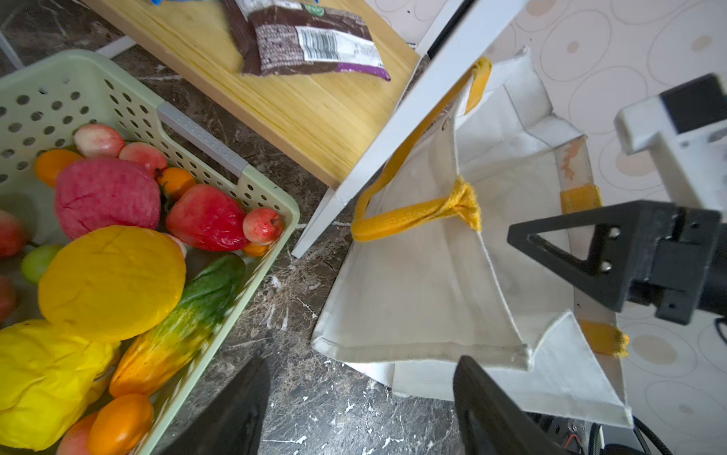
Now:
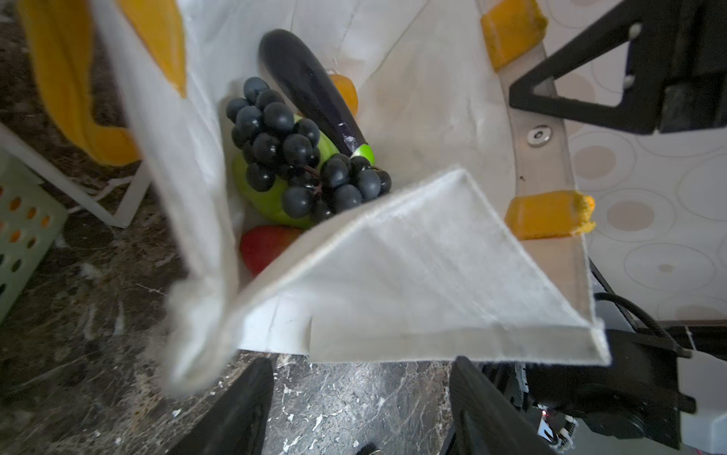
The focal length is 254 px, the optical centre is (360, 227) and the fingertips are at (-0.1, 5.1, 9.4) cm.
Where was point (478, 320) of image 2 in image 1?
[557, 389]
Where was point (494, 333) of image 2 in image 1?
[565, 400]
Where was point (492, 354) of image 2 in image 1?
[563, 413]
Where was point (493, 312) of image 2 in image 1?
[569, 386]
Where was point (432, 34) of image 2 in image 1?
[520, 184]
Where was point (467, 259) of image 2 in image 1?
[563, 354]
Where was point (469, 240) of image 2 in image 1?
[567, 344]
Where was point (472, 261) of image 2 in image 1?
[565, 355]
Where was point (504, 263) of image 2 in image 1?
[583, 361]
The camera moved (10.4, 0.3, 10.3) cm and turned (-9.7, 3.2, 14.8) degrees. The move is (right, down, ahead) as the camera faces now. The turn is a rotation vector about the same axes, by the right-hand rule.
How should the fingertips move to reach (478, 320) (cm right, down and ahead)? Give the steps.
In image 1: (557, 389)
Lens distortion: small
Corrected for the turn = (557, 389) rotated by (9.7, -3.2, -14.8) degrees = (548, 283)
Disparity in x = 548 - 478 = 70 px
Pixels from centre = 548 - 360 = 188 px
Depth = (focal length * move right - pixels from centre * move ahead) / disparity = (254 * 10.4 - 188 * 10.3) / 70 = (2641.6 - 1936.4) / 70 = 705.2 / 70 = 10.1 cm
Right of the camera: about 4.7 cm
Down from the camera: about 3.4 cm
From the fingertips = (right, down, depth) - fingertips = (4.7, 3.4, 10.1) - (-0.1, 5.1, 9.4) = (4.8, -1.7, 0.7) cm
Between the fingers? maybe
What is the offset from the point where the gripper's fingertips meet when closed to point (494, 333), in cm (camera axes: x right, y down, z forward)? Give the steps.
In image 1: (565, 400)
Lens distortion: small
Corrected for the turn = (565, 400) rotated by (9.7, -3.2, -14.8) degrees = (556, 290)
Disparity in x = 556 - 494 = 62 px
Pixels from centre = 556 - 360 = 196 px
Depth = (focal length * move right - pixels from centre * move ahead) / disparity = (254 * 10.4 - 196 * 10.3) / 62 = (2641.6 - 2018.8) / 62 = 622.8 / 62 = 10.0 cm
Right of the camera: about 5.3 cm
Down from the camera: about 3.9 cm
From the fingertips = (right, down, depth) - fingertips = (5.3, 3.9, 10.0) - (-0.1, 5.1, 9.4) = (5.4, -1.2, 0.6) cm
Between the fingers? no
